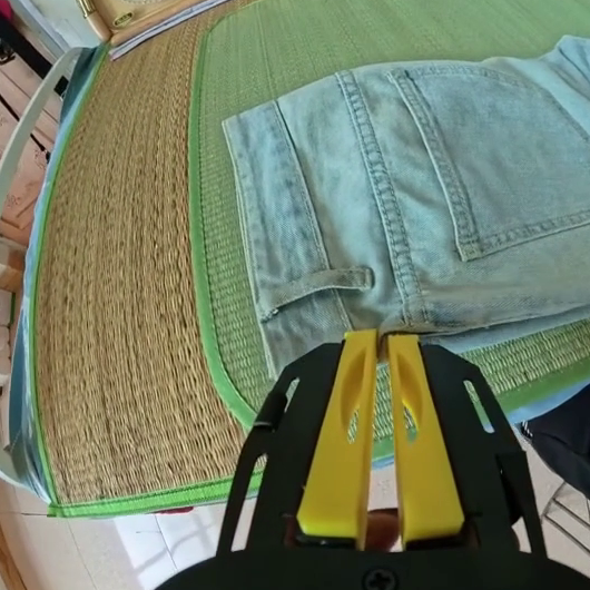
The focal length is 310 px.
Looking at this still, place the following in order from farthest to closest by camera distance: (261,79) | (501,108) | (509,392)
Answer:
(261,79)
(501,108)
(509,392)

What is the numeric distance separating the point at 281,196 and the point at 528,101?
0.301 m

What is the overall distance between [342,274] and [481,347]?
0.410 ft

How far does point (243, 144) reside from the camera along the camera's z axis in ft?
1.180

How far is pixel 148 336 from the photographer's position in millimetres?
330

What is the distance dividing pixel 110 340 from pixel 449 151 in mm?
410

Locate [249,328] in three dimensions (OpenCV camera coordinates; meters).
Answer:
(-0.041, 0.030, 0.289)

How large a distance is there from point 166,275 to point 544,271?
14.64 inches

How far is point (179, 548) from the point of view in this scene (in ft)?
3.312

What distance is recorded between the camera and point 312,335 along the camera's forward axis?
24.7cm

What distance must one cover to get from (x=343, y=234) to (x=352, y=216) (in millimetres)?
18

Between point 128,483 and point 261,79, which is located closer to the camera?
point 128,483

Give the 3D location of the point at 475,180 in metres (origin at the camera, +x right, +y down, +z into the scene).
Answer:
(0.154, -0.109, 0.244)

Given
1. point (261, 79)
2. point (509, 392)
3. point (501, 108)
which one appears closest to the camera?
point (509, 392)

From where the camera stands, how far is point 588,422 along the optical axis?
7.90 inches

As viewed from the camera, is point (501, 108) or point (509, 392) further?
point (501, 108)

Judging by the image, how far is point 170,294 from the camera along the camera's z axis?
33.6cm

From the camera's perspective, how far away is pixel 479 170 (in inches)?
9.73

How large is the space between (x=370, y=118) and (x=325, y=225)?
0.122 m

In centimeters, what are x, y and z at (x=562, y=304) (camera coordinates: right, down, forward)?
(20.9, -0.1, 18.8)

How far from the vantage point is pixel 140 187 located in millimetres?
411

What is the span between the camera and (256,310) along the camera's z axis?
0.904ft

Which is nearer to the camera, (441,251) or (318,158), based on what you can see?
(441,251)
